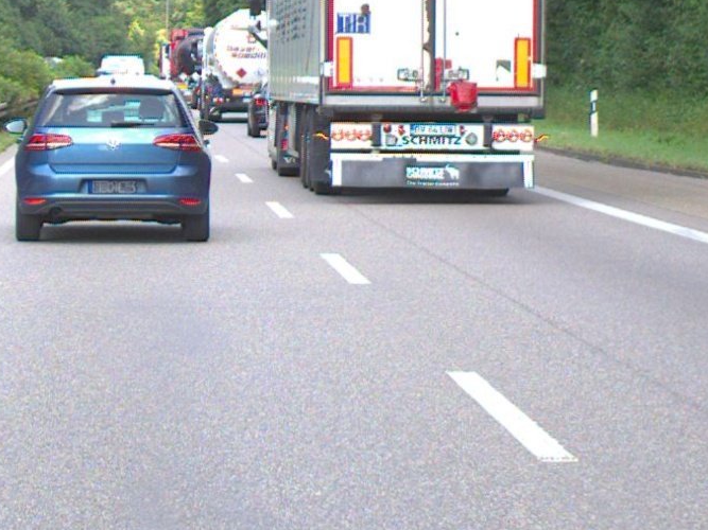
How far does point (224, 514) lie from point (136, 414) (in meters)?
3.44

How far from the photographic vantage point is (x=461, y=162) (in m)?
41.0

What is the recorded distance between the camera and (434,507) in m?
12.7

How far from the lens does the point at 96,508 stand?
12535 millimetres

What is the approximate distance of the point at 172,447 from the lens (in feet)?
47.8

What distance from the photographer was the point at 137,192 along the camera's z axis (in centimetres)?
3059

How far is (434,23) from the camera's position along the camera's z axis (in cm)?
4094

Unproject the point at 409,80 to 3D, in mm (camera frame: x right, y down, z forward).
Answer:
(628, -2075, 41054)

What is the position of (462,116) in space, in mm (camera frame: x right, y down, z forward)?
(1217, -1670, 41056)

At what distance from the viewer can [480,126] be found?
41.0 m

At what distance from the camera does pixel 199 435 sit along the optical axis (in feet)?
49.0

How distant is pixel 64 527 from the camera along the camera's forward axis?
12.0 m

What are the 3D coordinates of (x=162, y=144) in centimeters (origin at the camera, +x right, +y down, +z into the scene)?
(-162, -101, 3073)

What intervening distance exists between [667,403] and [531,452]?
7.26ft
